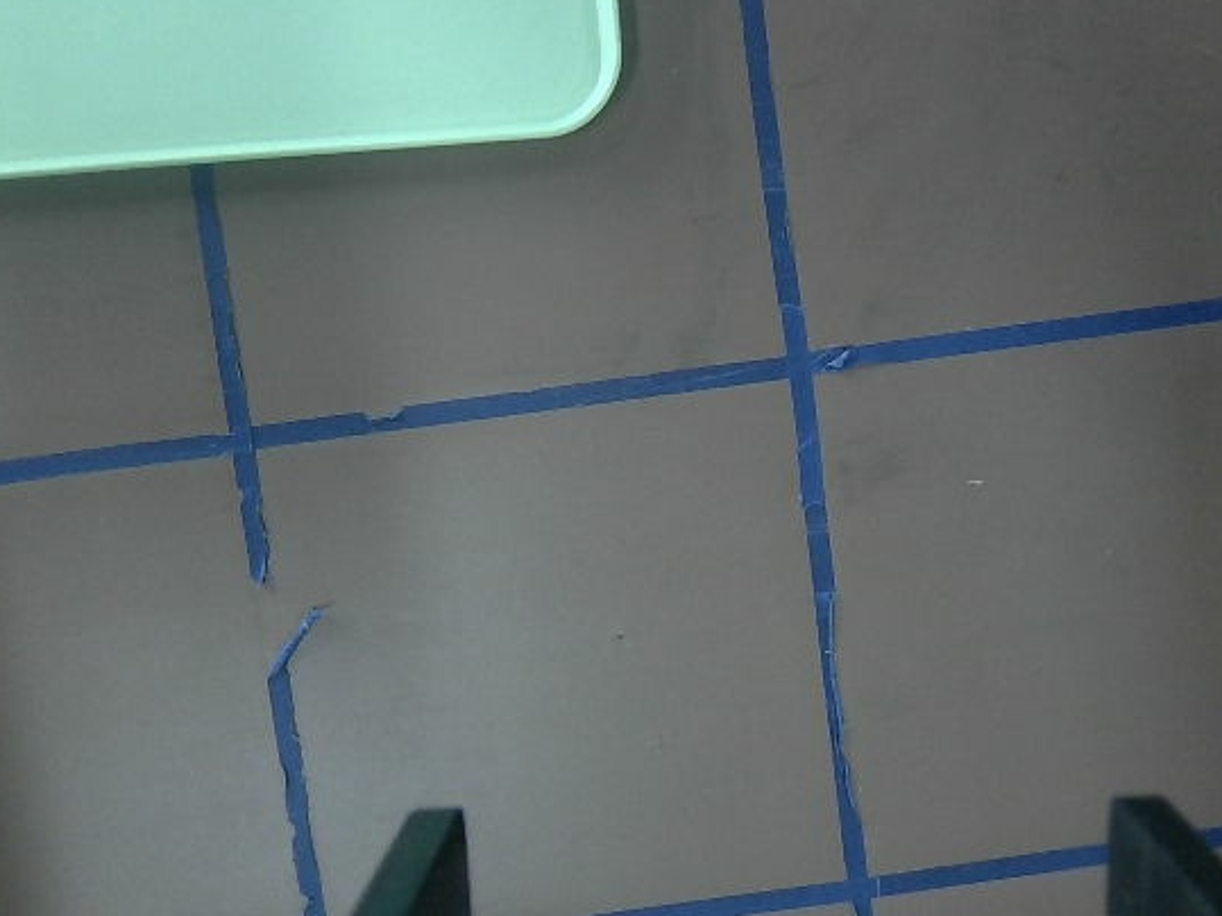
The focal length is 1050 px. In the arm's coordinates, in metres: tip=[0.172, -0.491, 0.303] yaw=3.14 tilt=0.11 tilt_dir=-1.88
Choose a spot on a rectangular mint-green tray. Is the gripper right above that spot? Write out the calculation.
Rectangular mint-green tray: at (270, 17)
Going straight down, the gripper lands at: (714, 579)
Error right in the image ≈ -0.180 m
Error up in the image ≈ 0.245 m
Image right, in the arm's axes = (cos(yaw), sin(yaw)) = (cos(3.14), sin(3.14)) = (-1.000, 0.002)
Image up, in the arm's axes = (-sin(yaw), cos(yaw)) = (-0.002, -1.000)
Move = error right × image right + error up × image up = -0.180 × (-1.000, 0.002) + 0.245 × (-0.002, -1.000) = (0.180, -0.245) m
Goal = tip + move = (0.172, -0.491) + (0.180, -0.245) = (0.352, -0.736) m
Distance to move = √(0.180² + (-0.245)²) = 0.304 m
Lined up (within 0.02 m)? 0.304 ≥ 0.02, so no
